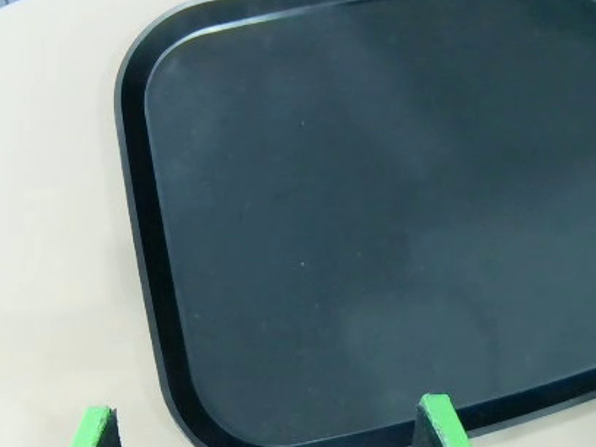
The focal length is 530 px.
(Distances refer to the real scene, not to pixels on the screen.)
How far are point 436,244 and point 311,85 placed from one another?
0.364 ft

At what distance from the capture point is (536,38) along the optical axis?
0.976 ft

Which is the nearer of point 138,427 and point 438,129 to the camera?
point 138,427

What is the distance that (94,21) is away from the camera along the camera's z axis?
0.307 meters

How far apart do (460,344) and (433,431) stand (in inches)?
6.27

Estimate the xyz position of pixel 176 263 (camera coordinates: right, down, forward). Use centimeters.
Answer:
(-6.4, 2.1, 27.4)

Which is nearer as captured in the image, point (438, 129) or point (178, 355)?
point (178, 355)

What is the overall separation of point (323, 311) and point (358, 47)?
0.152 m

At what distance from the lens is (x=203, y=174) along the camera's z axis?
0.927 feet

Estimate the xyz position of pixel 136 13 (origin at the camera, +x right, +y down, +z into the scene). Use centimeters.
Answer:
(-10.0, -13.4, 30.7)

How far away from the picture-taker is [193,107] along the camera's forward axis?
0.290m

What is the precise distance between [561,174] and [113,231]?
0.258m

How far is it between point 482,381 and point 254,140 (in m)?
0.178

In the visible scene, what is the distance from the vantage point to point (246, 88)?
0.956 feet

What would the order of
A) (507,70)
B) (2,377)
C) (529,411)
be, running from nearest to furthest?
1. (529,411)
2. (2,377)
3. (507,70)

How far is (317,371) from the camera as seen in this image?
26.4 centimetres

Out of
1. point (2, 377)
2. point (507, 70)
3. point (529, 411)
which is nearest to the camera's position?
point (529, 411)

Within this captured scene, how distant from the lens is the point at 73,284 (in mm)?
277

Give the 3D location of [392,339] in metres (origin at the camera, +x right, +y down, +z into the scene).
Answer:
(0.049, 0.059, 0.266)

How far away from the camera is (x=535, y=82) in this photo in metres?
0.292

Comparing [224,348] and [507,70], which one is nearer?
[224,348]

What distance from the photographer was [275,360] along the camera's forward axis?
26.5cm

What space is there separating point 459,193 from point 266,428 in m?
0.162
